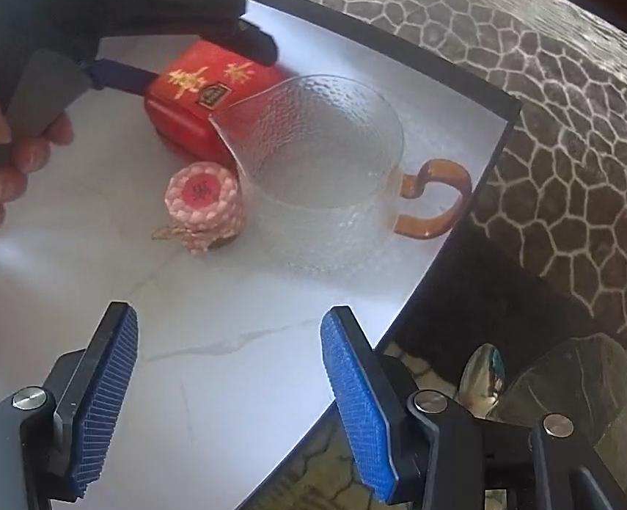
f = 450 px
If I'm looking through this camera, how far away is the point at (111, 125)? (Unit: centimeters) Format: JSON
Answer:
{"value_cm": 33.0}
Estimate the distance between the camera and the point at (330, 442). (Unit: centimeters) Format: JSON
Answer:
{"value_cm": 24.3}
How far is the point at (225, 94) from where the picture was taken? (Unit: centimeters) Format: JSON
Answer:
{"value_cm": 25.8}
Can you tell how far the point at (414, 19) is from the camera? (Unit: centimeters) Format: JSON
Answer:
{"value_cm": 36.9}
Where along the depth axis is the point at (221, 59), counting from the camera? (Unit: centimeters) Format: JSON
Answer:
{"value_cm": 26.9}
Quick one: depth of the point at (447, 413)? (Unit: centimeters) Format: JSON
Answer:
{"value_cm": 8.2}
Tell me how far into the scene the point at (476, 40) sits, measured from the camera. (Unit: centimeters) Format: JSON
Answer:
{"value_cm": 35.9}
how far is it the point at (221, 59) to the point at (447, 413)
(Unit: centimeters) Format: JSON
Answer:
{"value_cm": 25.9}
